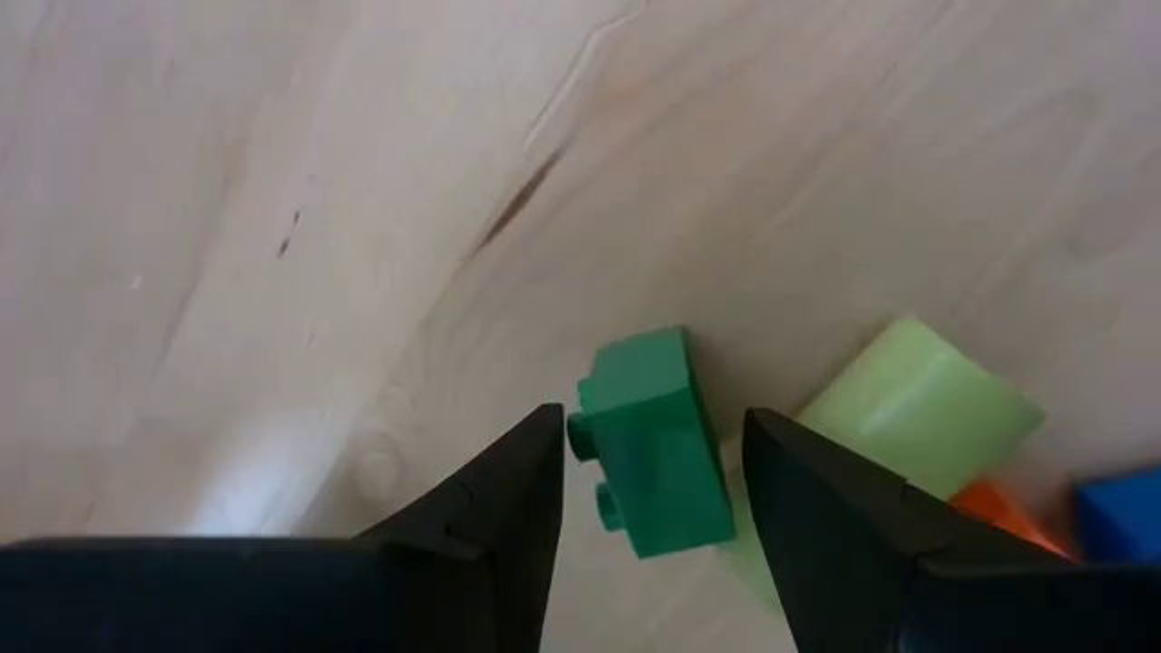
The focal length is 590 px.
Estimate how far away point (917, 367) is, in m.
0.108
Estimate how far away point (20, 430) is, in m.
0.152
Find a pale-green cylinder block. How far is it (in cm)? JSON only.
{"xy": [907, 399], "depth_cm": 10.8}
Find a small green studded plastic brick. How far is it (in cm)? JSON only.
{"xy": [655, 445], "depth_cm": 10.4}
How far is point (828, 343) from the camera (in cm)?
12.6
